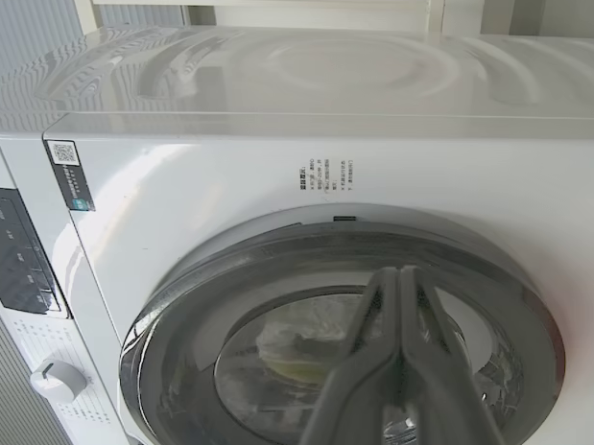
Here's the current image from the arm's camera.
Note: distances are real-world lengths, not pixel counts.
range point x=446, y=205 to point x=327, y=26 = 78 cm
range to point x=327, y=26 = 104 cm
sensor-to-point x=446, y=205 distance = 39 cm
distance camera to point x=28, y=399 = 170 cm
